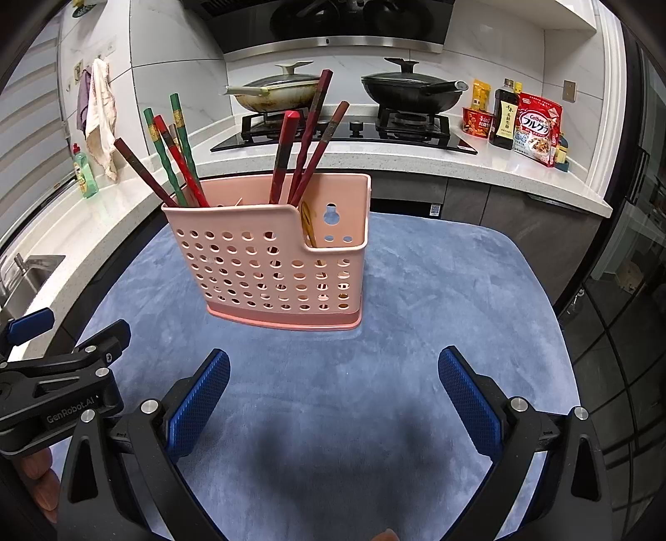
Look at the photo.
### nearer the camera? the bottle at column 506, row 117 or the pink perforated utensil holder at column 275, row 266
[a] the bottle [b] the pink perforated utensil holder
b

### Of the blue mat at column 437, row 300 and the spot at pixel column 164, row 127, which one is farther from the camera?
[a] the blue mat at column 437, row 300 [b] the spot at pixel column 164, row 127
a

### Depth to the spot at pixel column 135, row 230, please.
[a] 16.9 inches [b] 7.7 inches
a

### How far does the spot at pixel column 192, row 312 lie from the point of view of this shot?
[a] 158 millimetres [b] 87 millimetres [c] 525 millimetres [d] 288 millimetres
d

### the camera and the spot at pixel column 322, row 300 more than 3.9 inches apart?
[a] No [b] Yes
b

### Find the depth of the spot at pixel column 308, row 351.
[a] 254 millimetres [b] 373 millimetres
a

